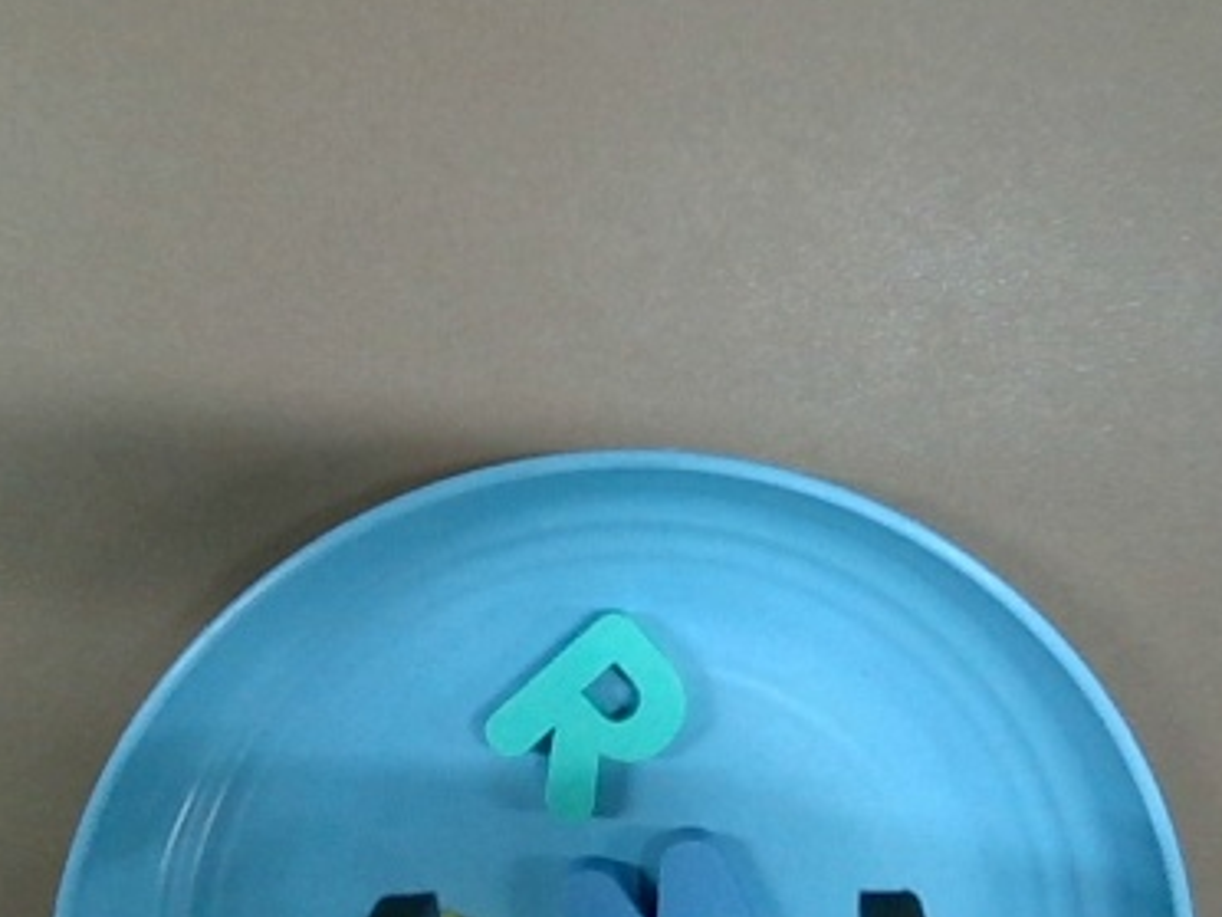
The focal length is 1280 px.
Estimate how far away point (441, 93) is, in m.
0.228
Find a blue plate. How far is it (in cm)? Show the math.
Pixel: (898, 728)
Edge pixels: (70, 861), (1180, 861)
Apparent size = 1180 - 70 = 1110 px
Actual size ≈ 18.7 cm
Distance from the camera = focal length * actual size / apparent size = 1280 * 18.7 / 1110 = 21.6 cm
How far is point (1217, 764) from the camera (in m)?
0.245
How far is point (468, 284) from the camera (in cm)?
23.0
